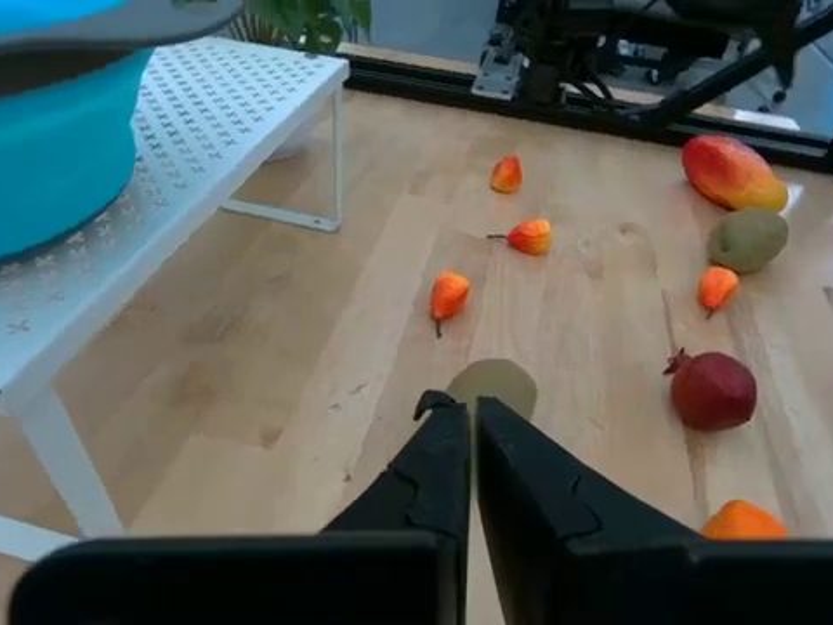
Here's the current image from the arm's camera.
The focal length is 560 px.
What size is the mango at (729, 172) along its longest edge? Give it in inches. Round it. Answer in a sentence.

It comes to about 5 inches.

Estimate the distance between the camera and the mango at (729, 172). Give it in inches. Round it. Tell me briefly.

Approximately 22 inches.

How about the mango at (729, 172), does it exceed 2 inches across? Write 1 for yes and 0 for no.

1

